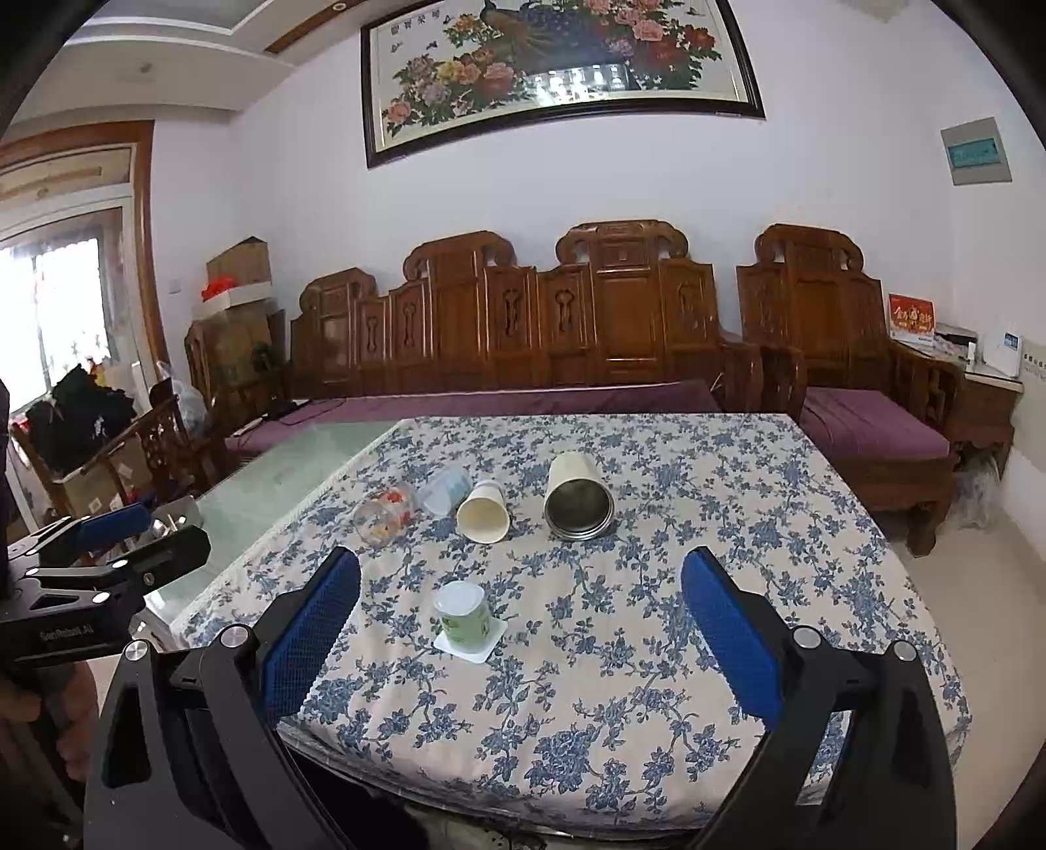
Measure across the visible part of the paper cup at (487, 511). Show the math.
True span ~ 6.8 cm
Endpoints: (457, 519), (505, 507)
Span in the image = sqrt((505 - 457)**2 + (519 - 507)**2) = 49 px
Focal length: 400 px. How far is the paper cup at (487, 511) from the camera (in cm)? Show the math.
Depth = focal length * true span / span in the image = 400 * 6.8 / 49 = 55.5 cm
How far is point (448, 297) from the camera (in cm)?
165.4
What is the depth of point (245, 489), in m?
0.781
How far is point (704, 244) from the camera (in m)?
1.332
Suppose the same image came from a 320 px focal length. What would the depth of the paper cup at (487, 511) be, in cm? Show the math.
Depth = focal length * true span / span in the image = 320 * 6.8 / 49 = 44.4 cm
